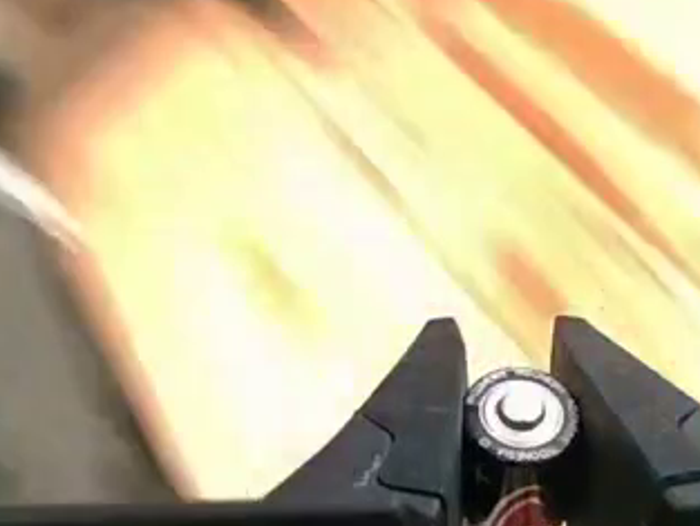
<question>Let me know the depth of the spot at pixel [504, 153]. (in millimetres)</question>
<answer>Roughly 469 mm.</answer>
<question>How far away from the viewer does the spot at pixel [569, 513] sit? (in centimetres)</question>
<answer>Roughly 8.1 cm.</answer>
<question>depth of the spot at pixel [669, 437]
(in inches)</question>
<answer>Roughly 2.6 in.</answer>
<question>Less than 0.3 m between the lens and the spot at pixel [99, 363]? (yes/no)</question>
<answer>No.</answer>
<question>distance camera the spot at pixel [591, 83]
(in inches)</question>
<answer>Roughly 17.9 in.</answer>
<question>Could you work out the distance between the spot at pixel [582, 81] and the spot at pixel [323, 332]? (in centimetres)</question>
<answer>Roughly 23.8 cm.</answer>
